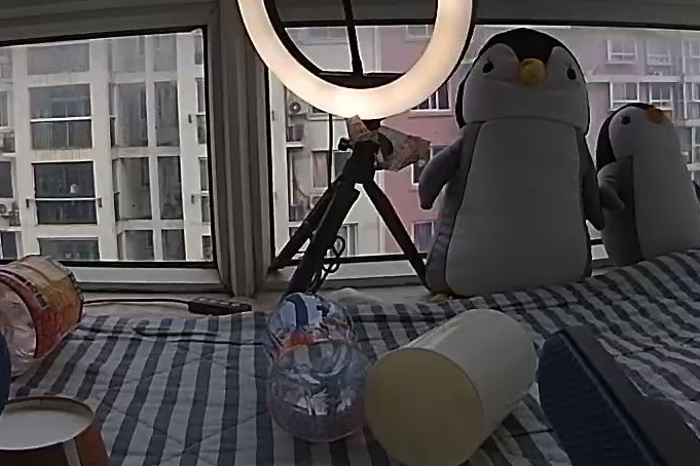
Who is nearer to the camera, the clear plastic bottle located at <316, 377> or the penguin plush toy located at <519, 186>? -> The clear plastic bottle.
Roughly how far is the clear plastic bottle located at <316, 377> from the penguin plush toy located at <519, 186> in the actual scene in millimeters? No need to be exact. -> 363 mm.
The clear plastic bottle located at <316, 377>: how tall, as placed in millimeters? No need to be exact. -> 62 mm.
